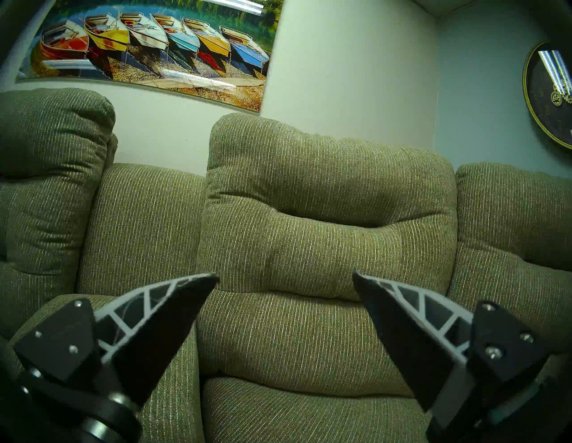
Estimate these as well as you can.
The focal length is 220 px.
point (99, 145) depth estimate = 50 centimeters.
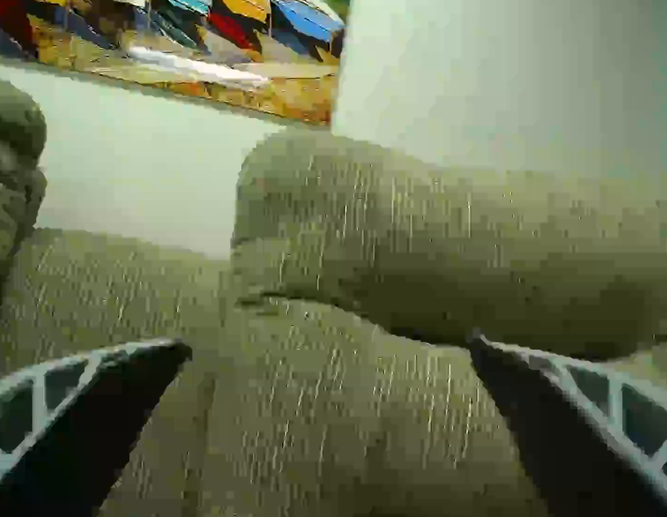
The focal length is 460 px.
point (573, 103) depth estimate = 116 centimeters.
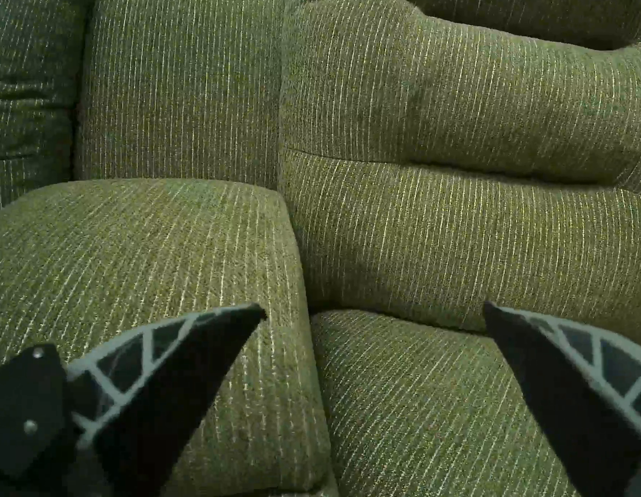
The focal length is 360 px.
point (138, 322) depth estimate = 20 centimeters.
